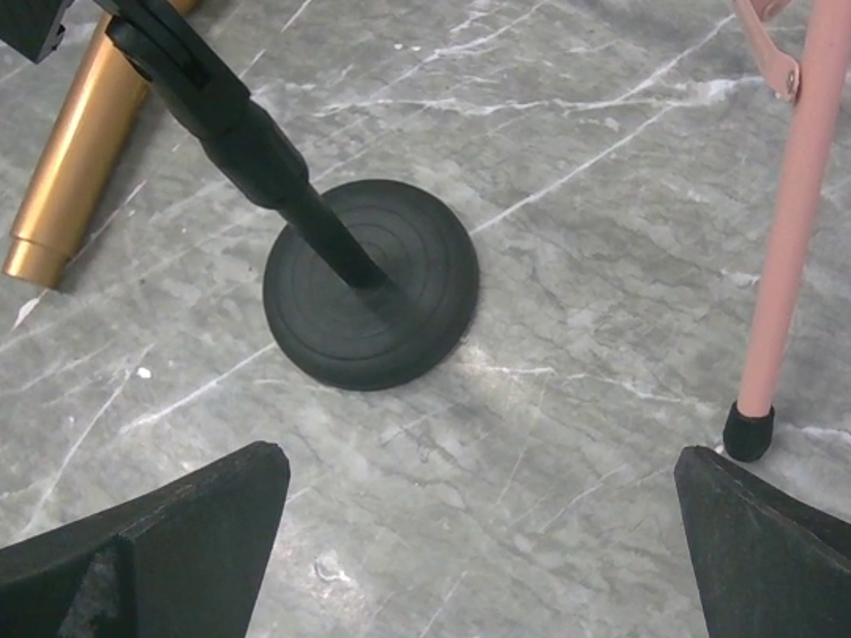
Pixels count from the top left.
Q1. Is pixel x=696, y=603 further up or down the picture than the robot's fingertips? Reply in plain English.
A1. In the picture, pixel x=696, y=603 appears further down.

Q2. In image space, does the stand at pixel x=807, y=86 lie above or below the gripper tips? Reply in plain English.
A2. In the photo, the stand at pixel x=807, y=86 is above the gripper tips.

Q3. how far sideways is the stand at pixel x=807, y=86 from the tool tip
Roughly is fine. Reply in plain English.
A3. 0.09 meters to the right.

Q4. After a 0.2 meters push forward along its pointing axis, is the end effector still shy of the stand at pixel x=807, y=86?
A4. no

